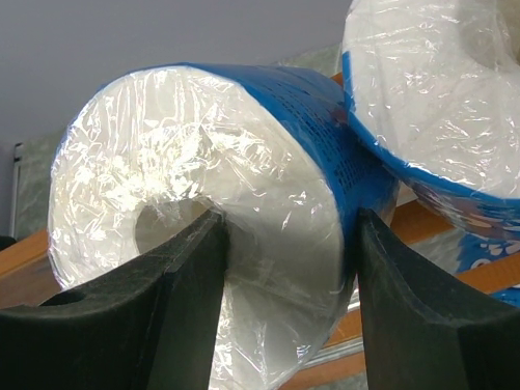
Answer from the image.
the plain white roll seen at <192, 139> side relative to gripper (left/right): left
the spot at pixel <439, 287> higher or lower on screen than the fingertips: lower
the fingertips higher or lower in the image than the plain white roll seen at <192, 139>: lower
